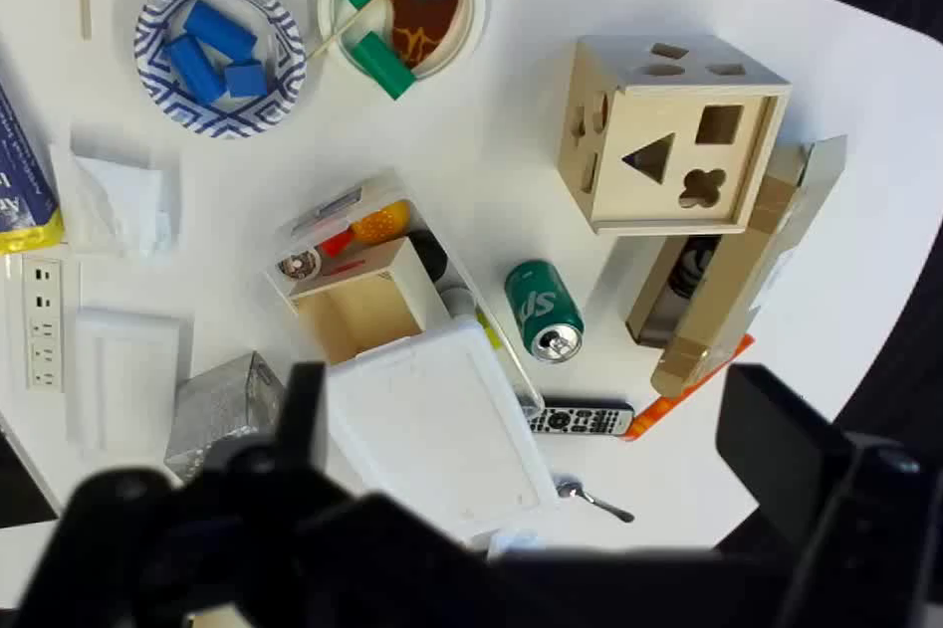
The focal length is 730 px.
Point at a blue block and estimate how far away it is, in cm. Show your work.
Location: (207, 25)
Edge pixels: (189, 13), (252, 52)
Apparent span = sqrt((252 - 189)^2 + (52 - 13)^2) = 74 px
Actual span: about 6.4 cm
Depth = focal length * actual span / apparent span = 730 * 6.4 / 74 = 63.1 cm
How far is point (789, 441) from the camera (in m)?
0.132
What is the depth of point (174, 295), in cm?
84.0
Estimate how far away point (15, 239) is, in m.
0.742
